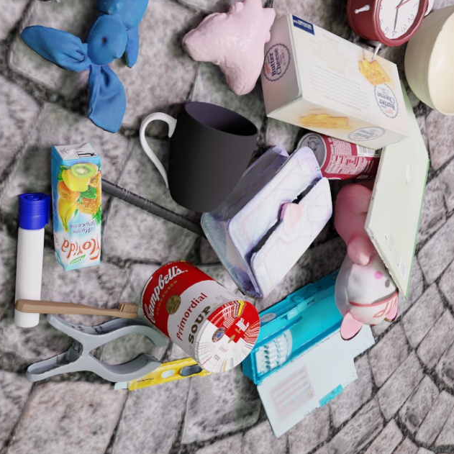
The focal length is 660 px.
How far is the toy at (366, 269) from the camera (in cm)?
91.7
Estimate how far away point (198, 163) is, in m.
0.657
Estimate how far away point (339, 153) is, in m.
0.826
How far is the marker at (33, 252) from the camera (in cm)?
64.3
